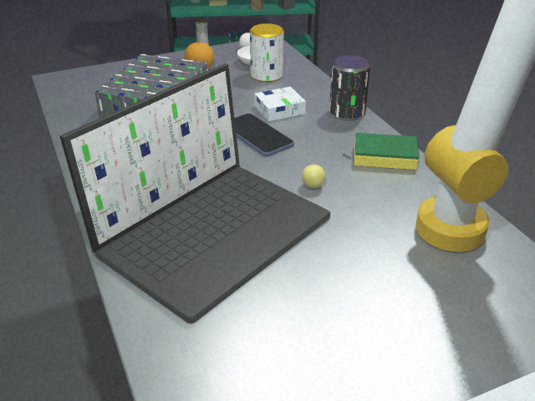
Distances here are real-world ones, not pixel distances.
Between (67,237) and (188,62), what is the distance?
0.995 m

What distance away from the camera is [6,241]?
2051 mm

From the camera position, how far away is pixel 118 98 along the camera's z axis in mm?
1193

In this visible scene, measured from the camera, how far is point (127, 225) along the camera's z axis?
92.0 centimetres

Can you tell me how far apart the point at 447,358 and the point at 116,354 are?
1133 millimetres

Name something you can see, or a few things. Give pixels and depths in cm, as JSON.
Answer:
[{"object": "box", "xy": [280, 104], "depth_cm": 122.6}, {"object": "ball", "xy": [313, 176], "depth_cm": 101.4}]

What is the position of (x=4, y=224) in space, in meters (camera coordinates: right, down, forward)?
(-0.909, 0.082, 2.124)

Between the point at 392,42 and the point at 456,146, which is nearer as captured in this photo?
the point at 456,146

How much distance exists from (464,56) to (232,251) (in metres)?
2.788

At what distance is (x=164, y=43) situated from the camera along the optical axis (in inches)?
135.64

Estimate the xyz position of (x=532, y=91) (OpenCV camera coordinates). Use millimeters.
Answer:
(1278, -525, 2959)

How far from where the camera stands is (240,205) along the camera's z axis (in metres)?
0.980

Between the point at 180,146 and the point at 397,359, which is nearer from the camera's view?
the point at 397,359

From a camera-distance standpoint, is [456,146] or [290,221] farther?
[290,221]

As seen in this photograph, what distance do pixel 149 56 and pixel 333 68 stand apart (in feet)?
1.371

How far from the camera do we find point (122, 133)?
33.84 inches

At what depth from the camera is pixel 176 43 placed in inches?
114.61

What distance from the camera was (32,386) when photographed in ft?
5.184
